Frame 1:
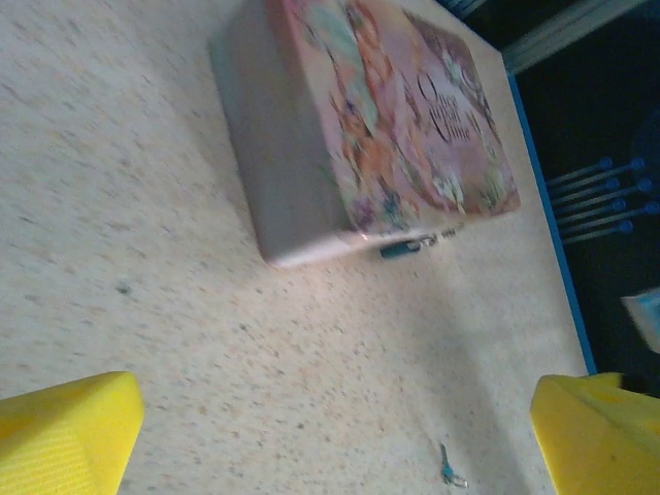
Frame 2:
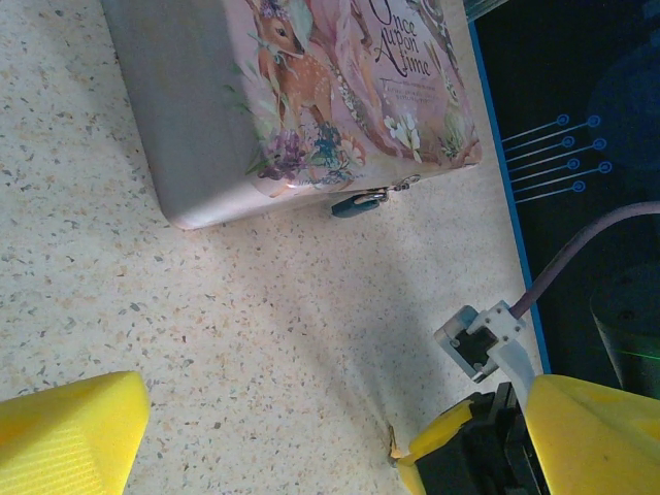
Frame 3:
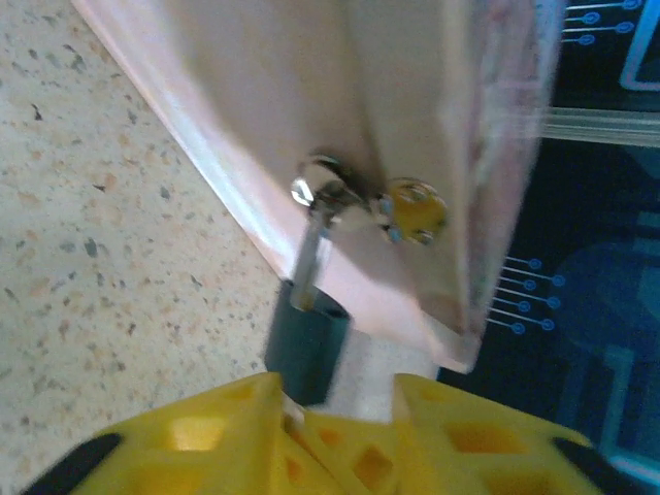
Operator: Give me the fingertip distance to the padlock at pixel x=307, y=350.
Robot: about 1.5 cm
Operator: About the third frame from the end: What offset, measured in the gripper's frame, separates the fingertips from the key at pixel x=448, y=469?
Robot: right: 9.8 cm; down: 25.1 cm; forward: 15.1 cm
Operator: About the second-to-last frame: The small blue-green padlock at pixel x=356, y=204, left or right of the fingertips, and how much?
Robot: right: 1.3 cm
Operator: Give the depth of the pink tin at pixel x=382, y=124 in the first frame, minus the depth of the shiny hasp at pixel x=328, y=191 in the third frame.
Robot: 15.6 cm
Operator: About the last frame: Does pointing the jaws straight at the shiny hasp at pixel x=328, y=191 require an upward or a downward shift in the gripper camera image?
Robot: up
